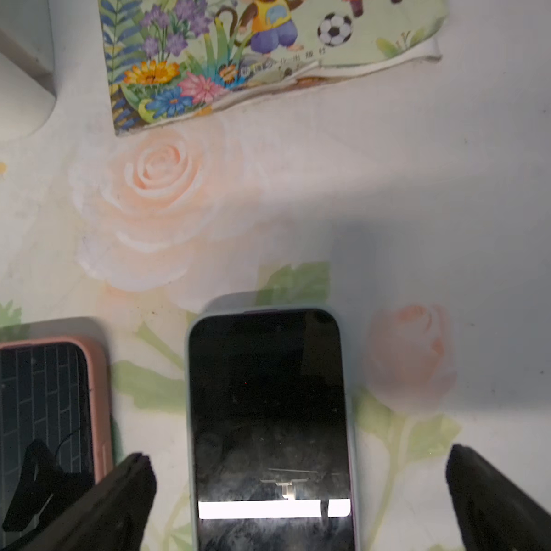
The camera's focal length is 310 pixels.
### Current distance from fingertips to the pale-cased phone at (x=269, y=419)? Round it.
5 cm

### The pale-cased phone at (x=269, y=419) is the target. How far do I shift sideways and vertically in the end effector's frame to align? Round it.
left by 1 cm; down by 3 cm

